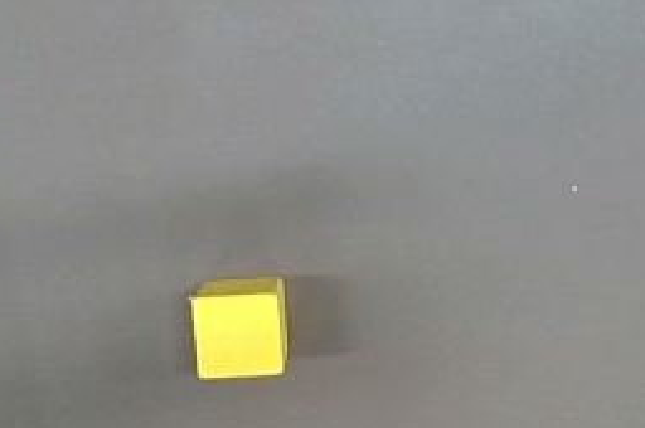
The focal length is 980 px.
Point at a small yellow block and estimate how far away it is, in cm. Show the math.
Location: (240, 313)
Opposite edges: (237, 281), (243, 377)
Span in pixels = √((243 − 237)² + (377 − 281)²) = 96 px
Actual span ≈ 5.5 cm
Distance from the camera = focal length × actual span / span in pixels = 980 × 5.5 / 96 = 56.1 cm
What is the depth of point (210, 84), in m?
0.589
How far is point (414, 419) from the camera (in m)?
0.619
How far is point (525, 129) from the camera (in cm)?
59.0
